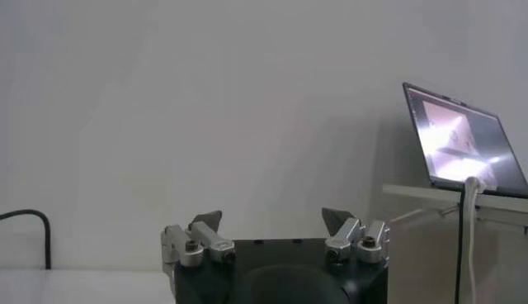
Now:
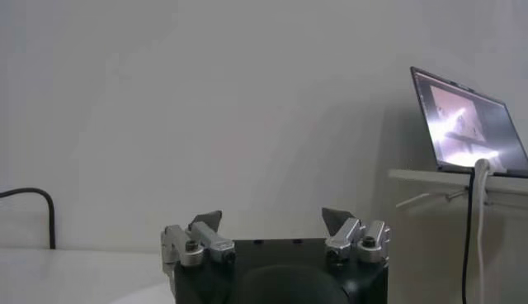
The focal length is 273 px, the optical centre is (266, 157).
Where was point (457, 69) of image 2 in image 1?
[449, 83]
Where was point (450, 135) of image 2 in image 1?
[442, 150]
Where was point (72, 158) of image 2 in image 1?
[69, 177]
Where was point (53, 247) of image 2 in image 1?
[48, 267]
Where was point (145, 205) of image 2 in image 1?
[141, 223]
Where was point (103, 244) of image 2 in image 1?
[99, 263]
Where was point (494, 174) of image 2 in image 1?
[484, 192]
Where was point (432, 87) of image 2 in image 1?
[425, 103]
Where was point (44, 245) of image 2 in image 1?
[40, 266]
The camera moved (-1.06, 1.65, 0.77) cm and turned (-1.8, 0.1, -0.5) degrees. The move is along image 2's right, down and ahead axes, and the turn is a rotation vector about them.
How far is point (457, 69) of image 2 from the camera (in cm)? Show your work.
Match in image 1: (449, 83)
Lens distortion: small
Without the rotation = (449, 83) rotated by (1.8, -0.1, 0.5) degrees = (451, 75)
Disparity in x = 451 − 457 = -6 px, too small to triangulate
Depth by eye ≈ 73.0 cm
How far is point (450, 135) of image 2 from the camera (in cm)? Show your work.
Match in image 1: (442, 150)
Lens distortion: small
Without the rotation = (442, 150) rotated by (1.8, -0.1, 0.5) degrees = (442, 143)
Disparity in x = 442 − 450 = -8 px, too small to triangulate
Depth by eye ≈ 56.1 cm
